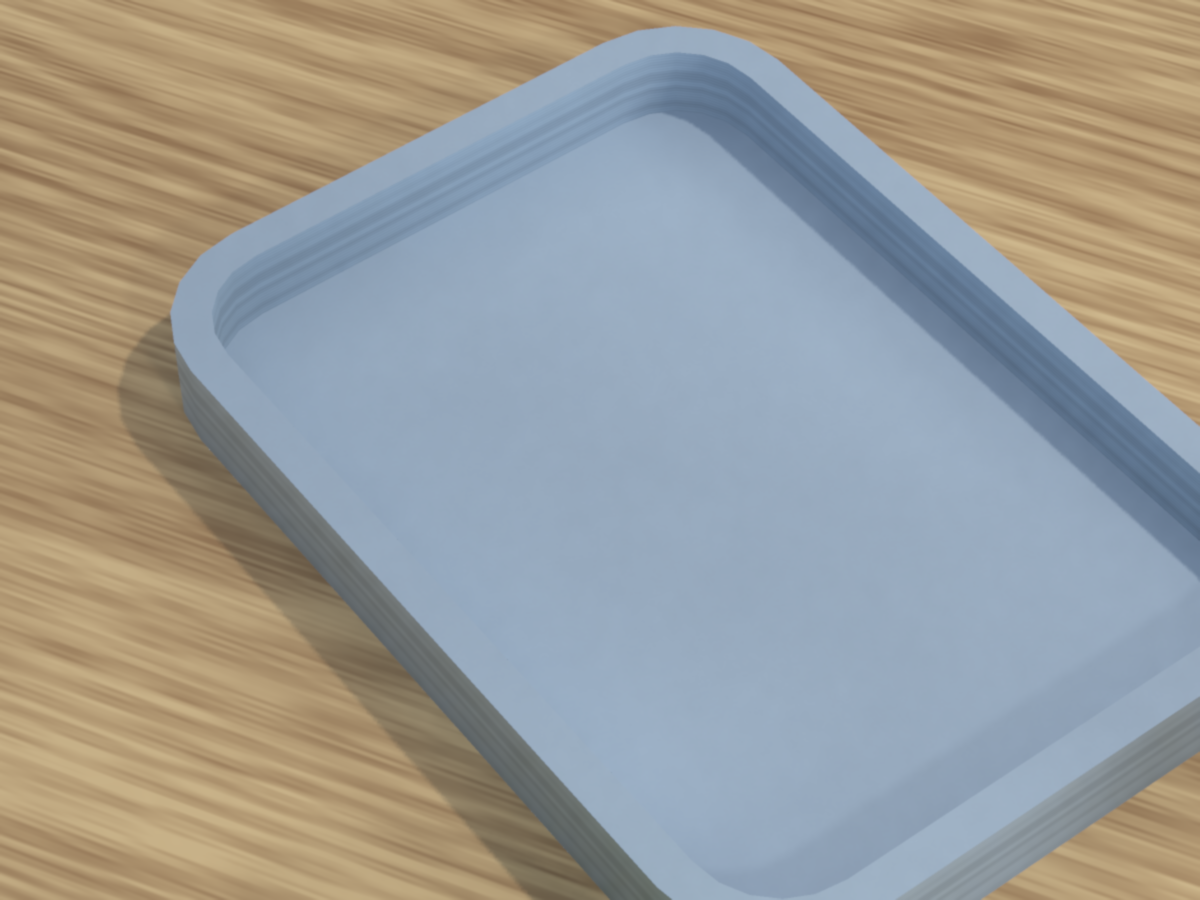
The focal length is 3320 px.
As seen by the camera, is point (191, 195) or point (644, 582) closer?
point (644, 582)

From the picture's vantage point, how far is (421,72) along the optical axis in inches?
25.97

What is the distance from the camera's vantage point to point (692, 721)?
0.553 meters

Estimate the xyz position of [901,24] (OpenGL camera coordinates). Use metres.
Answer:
(0.061, 0.086, -0.669)

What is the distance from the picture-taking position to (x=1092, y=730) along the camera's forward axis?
53.3 cm

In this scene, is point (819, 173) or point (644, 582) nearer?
point (644, 582)

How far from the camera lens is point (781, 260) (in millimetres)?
622

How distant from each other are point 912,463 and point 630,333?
0.059m

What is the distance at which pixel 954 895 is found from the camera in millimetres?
526

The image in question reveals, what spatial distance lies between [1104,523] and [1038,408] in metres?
0.028

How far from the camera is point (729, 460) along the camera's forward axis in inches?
23.24

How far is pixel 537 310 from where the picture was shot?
61.4 centimetres

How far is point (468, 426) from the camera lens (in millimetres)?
595

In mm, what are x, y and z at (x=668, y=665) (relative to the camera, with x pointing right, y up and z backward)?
(12, -36, -561)

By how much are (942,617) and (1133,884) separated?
2.32 inches

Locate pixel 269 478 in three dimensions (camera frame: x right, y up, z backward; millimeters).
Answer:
(-57, -5, -576)

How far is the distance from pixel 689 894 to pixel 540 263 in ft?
0.499

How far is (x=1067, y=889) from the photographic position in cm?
53.6

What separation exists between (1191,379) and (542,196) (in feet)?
0.416

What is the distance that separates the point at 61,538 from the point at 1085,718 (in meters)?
0.180
